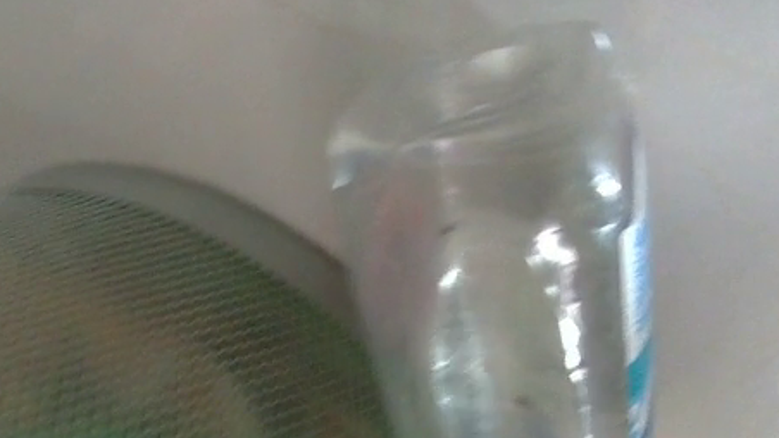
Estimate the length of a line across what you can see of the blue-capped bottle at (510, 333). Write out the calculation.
Real span ≈ 5.2 cm
Edge pixels: (376, 362), (651, 304)
Span in pixels = √((651 - 376)² + (362 - 304)²) = 281 px
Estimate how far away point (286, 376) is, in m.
0.161
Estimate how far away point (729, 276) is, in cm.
15.1
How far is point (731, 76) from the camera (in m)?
0.127
